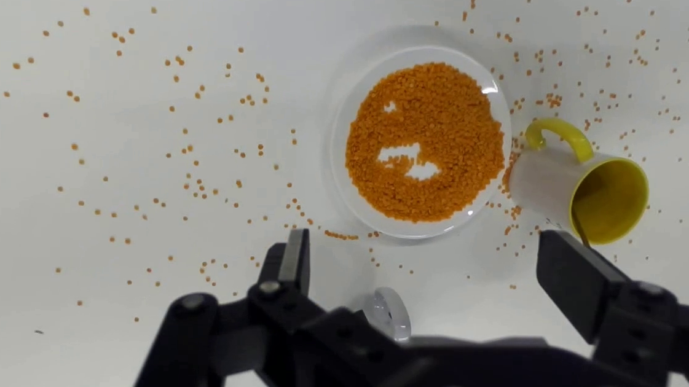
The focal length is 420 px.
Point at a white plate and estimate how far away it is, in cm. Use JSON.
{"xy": [431, 53], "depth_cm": 38.7}
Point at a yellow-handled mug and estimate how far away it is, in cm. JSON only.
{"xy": [551, 173], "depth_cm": 39.7}
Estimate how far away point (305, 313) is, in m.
0.10
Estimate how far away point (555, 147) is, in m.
0.41
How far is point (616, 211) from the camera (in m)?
0.41
